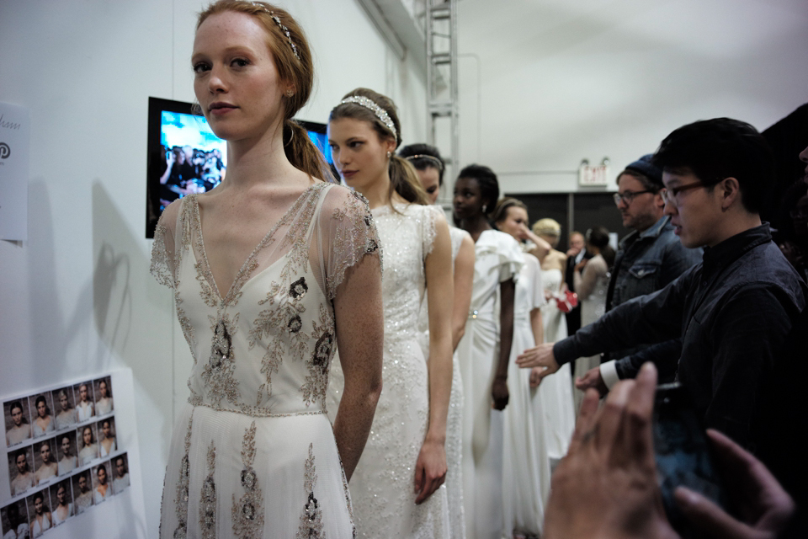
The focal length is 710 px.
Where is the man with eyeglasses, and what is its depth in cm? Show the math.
Pixel: (642, 270)
Edge pixels: (630, 376), (652, 156)
Apparent size = √((652 - 630)² + (376 - 156)²) = 221 px
Real size ≈ 79.2 cm
Depth = focal length × real size / apparent size = 710 × 79.2 / 221 = 254.4 cm
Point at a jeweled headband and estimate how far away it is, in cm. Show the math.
Pixel: (374, 110)
Edge pixels: (351, 96), (397, 132)
Apparent size = √((397 - 351)² + (132 - 96)²) = 58 px
Real size ≈ 15.9 cm
Depth = focal length × real size / apparent size = 710 × 15.9 / 58 = 194.6 cm
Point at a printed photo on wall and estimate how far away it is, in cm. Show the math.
Pixel: (21, 470)
Edge pixels: (18, 495), (23, 447)
Apparent size = √((23 - 18)² + (495 - 447)²) = 48 px
Real size ≈ 10.3 cm
Depth = focal length × real size / apparent size = 710 × 10.3 / 48 = 152.4 cm
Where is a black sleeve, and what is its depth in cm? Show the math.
Pixel: (630, 324)
Edge pixels: (556, 358), (686, 297)
Apparent size = √((686 - 556)² + (358 - 297)²) = 144 px
Real size ≈ 37.6 cm
Depth = focal length × real size / apparent size = 710 × 37.6 / 144 = 185.4 cm
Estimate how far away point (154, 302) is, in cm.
195.9
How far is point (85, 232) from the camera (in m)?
1.71
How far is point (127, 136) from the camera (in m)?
1.84
